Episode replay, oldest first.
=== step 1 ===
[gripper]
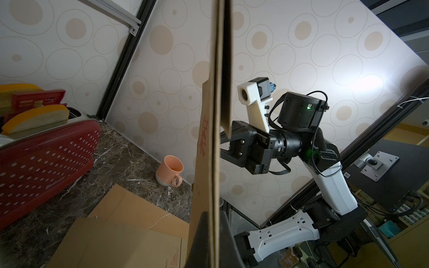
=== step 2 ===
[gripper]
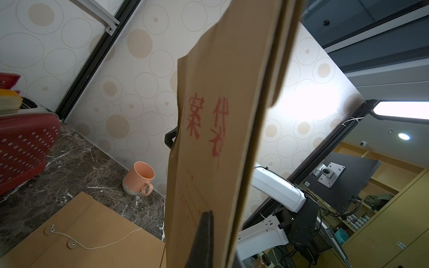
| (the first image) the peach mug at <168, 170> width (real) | 0.099 m |
